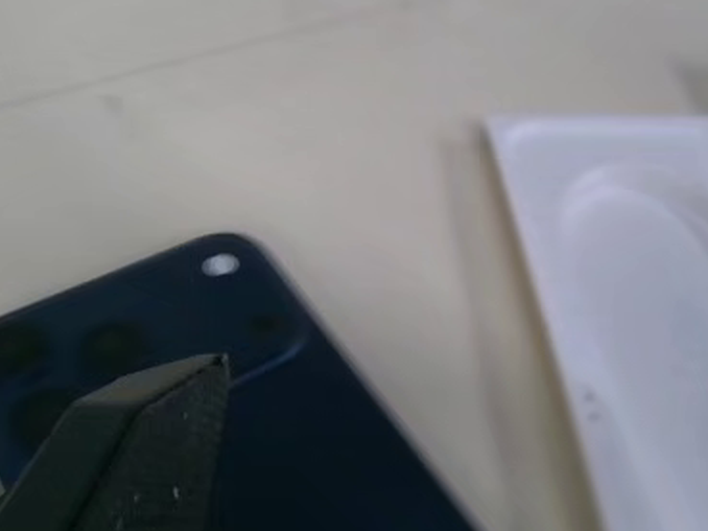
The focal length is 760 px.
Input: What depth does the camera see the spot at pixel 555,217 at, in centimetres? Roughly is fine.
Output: The camera is 23 cm from the spot at pixel 555,217.
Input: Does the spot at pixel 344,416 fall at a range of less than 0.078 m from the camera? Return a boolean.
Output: False
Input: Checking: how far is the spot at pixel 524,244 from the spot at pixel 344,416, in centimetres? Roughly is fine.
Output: I'd say 8 cm.
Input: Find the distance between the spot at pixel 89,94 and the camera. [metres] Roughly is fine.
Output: 0.24 m from the camera.
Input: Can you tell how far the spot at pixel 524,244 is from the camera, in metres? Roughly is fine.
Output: Roughly 0.22 m.
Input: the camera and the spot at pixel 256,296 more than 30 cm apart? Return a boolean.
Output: False
